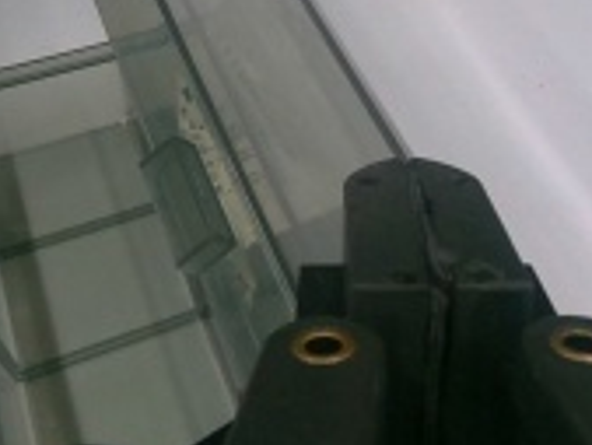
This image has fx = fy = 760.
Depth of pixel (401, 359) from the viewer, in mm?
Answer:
79 mm
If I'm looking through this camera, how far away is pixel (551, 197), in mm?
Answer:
294 mm
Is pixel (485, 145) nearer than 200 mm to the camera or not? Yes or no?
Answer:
no
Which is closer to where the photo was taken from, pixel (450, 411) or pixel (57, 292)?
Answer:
pixel (450, 411)
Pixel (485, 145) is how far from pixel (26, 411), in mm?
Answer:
195 mm
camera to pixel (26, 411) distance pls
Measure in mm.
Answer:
247 mm
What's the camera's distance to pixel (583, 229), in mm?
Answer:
286 mm
